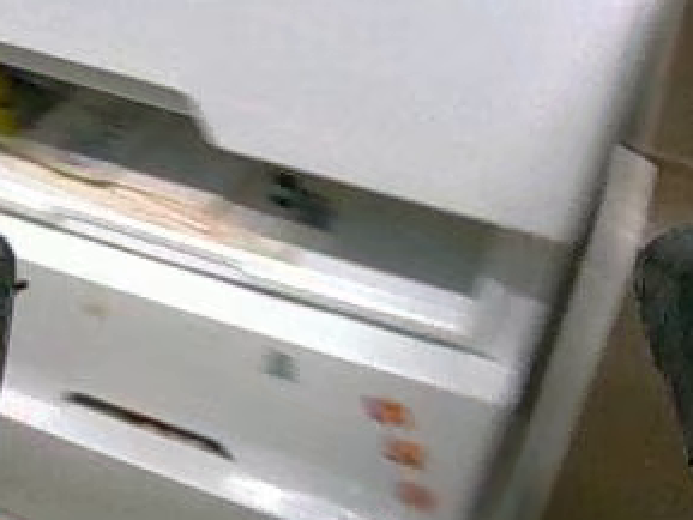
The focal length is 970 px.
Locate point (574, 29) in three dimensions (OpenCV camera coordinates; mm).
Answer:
(73, -74, 317)

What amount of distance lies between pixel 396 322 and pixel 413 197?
0.421 ft

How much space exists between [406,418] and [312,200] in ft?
0.41

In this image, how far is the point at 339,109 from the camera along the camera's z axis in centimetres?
36.7

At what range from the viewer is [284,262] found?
0.51m

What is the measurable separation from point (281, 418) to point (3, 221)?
0.19 m

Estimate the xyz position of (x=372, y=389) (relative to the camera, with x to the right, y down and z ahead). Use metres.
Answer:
(0.013, 0.067, 0.521)

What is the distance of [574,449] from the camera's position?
22.5cm

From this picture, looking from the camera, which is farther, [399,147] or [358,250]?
[358,250]

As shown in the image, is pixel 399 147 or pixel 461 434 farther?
pixel 461 434

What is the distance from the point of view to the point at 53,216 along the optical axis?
0.53 metres

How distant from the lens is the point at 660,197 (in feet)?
0.70

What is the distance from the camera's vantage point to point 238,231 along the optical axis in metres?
0.51

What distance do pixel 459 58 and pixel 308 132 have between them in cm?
7.2

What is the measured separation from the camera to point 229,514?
0.64 meters

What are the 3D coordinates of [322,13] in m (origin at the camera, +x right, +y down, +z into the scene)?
(-0.008, -0.086, 0.338)

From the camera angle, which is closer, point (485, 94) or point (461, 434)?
point (485, 94)

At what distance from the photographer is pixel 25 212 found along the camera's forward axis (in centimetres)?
53.5

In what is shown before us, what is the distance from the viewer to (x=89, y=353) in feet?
1.89

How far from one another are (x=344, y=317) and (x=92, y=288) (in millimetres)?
139

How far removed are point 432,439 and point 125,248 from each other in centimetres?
19.4
